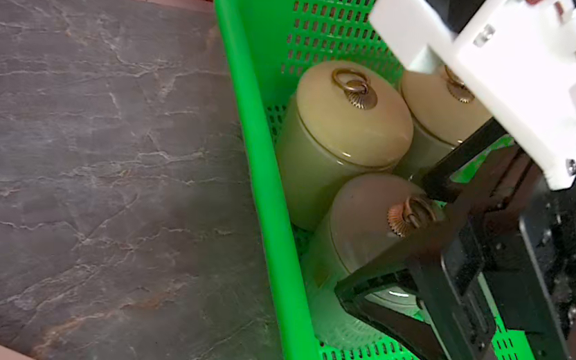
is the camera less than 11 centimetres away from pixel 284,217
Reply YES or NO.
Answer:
NO
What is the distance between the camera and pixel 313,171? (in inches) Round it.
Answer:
The camera sees pixel 313,171 at a depth of 12 inches.
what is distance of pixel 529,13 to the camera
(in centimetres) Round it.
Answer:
Seen from the camera, pixel 529,13 lies at a depth of 16 centimetres.
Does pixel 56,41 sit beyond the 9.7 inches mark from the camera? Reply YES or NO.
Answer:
YES
